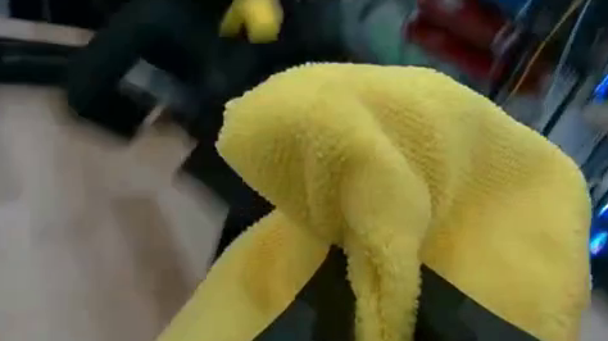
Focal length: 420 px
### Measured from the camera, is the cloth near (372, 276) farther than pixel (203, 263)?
no

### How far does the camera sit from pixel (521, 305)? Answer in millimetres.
around 87 mm

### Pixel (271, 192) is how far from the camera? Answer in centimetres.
around 9.1 cm

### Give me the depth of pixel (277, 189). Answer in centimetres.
around 9.0 cm

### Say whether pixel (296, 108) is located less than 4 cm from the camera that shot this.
no

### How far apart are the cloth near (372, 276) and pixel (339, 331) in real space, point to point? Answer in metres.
around 0.017 m

